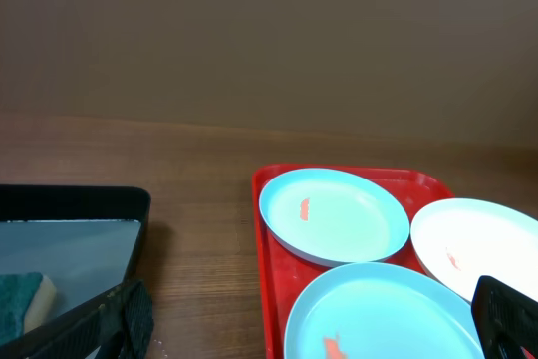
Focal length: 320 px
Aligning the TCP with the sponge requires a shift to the left.
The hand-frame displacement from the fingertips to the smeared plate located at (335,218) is 0.029m right, 0.152m down and 0.276m forward.
